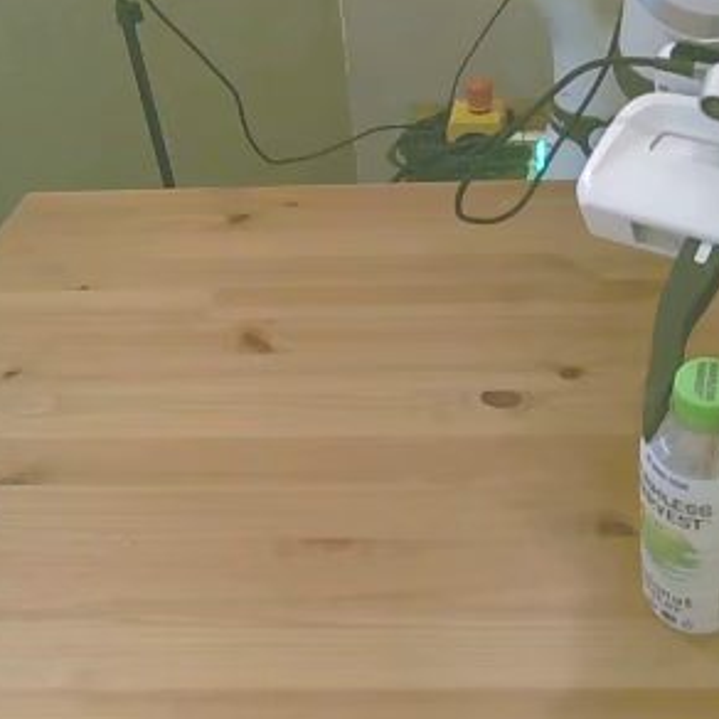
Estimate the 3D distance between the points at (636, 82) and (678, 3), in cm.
8.8
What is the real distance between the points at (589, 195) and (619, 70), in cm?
16.4
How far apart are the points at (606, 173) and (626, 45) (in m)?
0.137
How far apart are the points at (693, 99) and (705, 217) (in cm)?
6.8
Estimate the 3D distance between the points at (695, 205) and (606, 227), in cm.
5.3
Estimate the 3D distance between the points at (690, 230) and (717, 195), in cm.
2.2
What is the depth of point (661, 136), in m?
0.506
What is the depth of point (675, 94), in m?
0.502
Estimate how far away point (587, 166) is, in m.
0.504
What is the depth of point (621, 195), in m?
0.490
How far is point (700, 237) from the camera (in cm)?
47.1
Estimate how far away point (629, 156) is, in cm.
50.2
